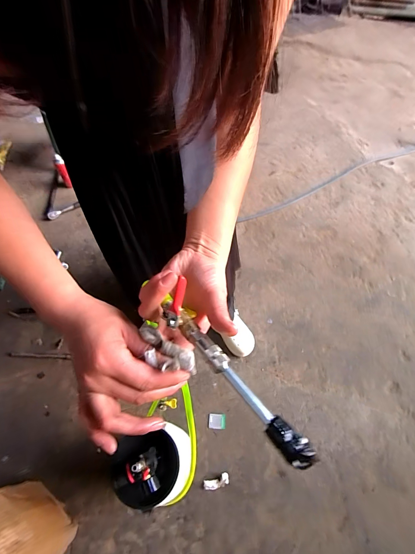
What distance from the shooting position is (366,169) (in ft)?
5.178

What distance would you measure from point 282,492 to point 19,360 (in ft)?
3.393

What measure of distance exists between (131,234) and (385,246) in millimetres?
1209

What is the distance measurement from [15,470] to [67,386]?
10.83 inches

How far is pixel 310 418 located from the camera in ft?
3.061

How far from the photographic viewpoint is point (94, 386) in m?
0.249

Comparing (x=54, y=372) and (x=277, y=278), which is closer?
(x=54, y=372)

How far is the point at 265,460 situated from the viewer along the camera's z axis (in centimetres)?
85.5

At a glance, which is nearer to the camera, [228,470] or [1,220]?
[1,220]

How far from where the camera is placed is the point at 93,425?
25.0 centimetres

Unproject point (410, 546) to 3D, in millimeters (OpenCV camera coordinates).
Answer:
(570, 758, 773)

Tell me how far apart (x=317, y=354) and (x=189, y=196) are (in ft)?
3.254

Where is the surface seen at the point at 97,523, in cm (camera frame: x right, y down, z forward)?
(-32.2, 72.3, 80.5)

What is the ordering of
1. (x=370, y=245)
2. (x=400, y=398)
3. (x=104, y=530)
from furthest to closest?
(x=370, y=245), (x=400, y=398), (x=104, y=530)

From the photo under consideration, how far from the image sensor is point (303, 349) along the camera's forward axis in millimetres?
1078

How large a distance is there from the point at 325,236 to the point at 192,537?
124.1cm

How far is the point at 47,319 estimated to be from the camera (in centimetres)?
28.3

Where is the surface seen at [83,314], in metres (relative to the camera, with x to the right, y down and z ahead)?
(-0.122, 0.037, 0.270)

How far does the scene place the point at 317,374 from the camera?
1034 mm

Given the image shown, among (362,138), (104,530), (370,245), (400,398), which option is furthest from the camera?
(362,138)

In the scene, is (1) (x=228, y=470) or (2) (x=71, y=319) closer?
(2) (x=71, y=319)

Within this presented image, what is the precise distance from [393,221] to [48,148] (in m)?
1.921

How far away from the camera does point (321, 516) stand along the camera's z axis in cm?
82.1
